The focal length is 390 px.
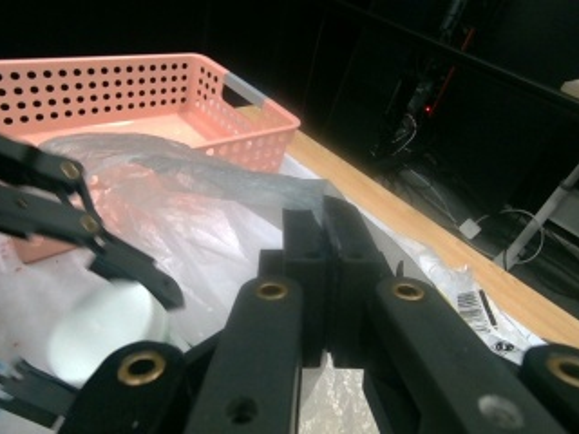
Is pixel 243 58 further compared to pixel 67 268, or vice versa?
pixel 243 58

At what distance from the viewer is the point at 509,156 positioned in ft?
5.257

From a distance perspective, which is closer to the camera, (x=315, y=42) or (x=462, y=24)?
(x=315, y=42)

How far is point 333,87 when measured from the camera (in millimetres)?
1454

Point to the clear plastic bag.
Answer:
(201, 194)

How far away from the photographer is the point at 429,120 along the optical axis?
1.960 metres

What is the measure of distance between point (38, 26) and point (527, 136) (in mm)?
1655

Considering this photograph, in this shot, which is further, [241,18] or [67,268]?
[241,18]

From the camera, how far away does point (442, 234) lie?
1.643 ft

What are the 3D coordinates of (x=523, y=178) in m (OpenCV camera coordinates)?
(0.920, -0.153, 1.546)

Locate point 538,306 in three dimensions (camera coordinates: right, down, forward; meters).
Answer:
(0.274, 0.099, 0.433)

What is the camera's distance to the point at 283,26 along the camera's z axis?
1.404 meters

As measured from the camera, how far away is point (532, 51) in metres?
1.567

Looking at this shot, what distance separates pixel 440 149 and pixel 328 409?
6.247 ft

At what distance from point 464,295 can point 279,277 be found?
0.995 ft

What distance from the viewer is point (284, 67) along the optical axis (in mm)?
1467

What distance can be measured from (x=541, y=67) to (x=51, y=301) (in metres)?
1.835

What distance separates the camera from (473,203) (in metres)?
1.793
